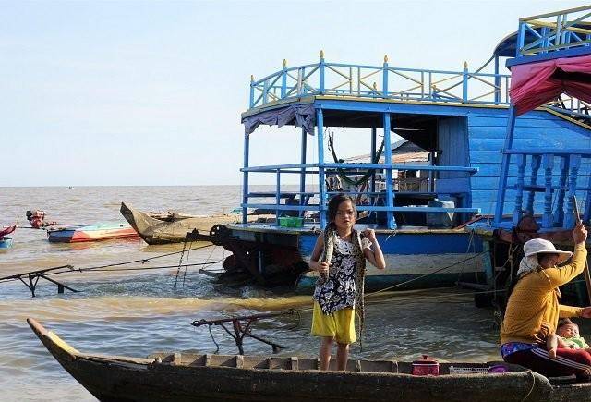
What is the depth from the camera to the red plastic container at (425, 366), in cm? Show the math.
Opposite edges: (411, 365), (439, 365)
True size parallel to the image plane ~ 21.1 cm
Size in pixels = 439 - 411 = 28 px
Focal length ~ 720 px
Depth = focal length * true size / size in pixels = 720 * 21.1 / 28 = 542.6 cm
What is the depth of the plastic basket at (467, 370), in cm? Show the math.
Opposite edges: (448, 370), (490, 370)
True size parallel to the image plane ~ 32.4 cm
Size in pixels = 490 - 448 = 42 px
Depth = focal length * true size / size in pixels = 720 * 32.4 / 42 = 555.4 cm
